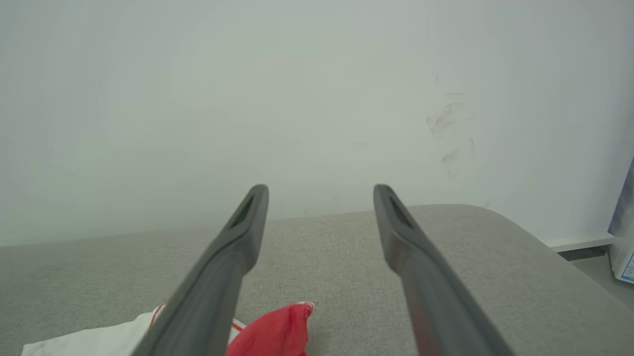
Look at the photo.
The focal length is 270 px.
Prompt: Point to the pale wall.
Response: (242,92)

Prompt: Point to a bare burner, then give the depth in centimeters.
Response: I can't see the bare burner here.

